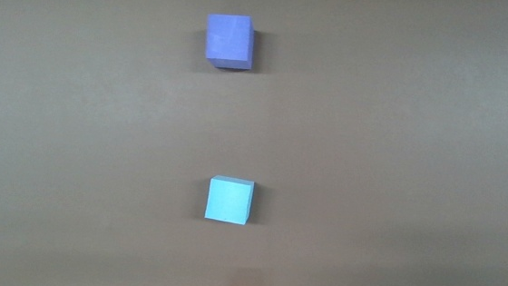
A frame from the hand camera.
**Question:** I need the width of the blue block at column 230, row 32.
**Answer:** 0.066 m

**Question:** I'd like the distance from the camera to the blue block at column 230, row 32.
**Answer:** 0.484 m

